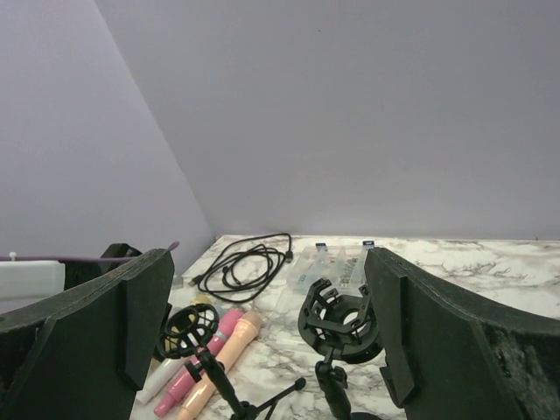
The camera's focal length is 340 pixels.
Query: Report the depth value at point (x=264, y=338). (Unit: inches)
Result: 27.2 inches from the camera.
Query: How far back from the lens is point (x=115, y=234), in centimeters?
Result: The camera is 90.5 centimeters from point (x=115, y=234).
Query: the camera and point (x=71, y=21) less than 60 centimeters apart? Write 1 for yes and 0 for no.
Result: 0
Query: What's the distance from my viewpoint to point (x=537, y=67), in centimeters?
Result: Maybe 54.5 centimeters.
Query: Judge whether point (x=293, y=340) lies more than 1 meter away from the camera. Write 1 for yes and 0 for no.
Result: 0
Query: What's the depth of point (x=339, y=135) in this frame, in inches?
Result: 30.4 inches.
